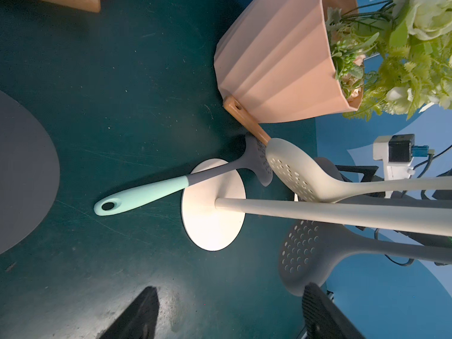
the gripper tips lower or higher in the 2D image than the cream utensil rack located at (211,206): Lower.
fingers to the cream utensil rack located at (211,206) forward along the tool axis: 20.1 cm.
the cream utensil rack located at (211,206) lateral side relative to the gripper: Left.
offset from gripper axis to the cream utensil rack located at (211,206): 3.1 cm to the left, 9.8 cm down.
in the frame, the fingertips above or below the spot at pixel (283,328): Above.
